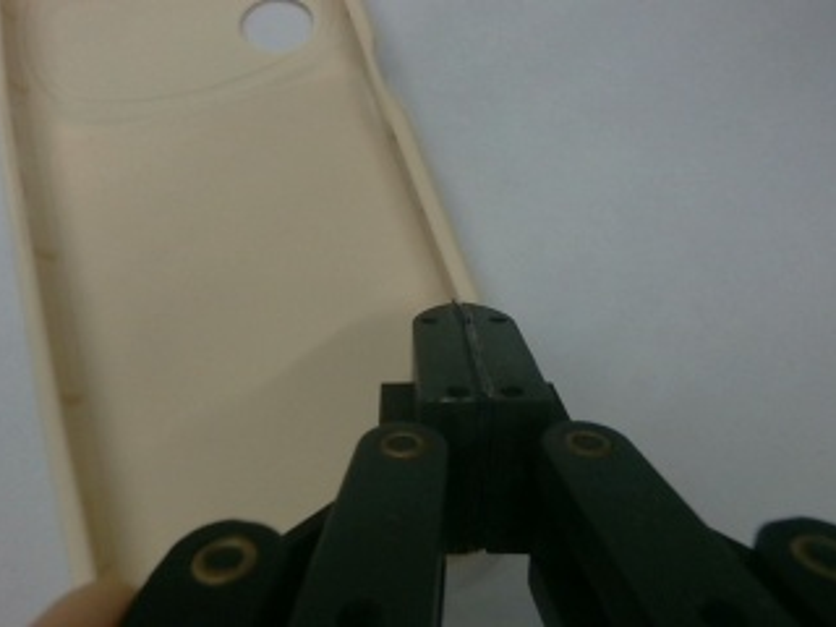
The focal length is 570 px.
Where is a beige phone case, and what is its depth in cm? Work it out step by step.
Location: (241, 252)
Endpoints: (28, 296), (451, 233)
Span in pixels = sqrt((451 - 28)^2 + (296 - 233)^2) = 428 px
True span: about 8.9 cm
Distance = focal length * true span / span in pixels = 570 * 8.9 / 428 = 11.9 cm
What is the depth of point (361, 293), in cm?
10.5
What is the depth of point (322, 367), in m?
0.099
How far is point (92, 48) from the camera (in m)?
0.140
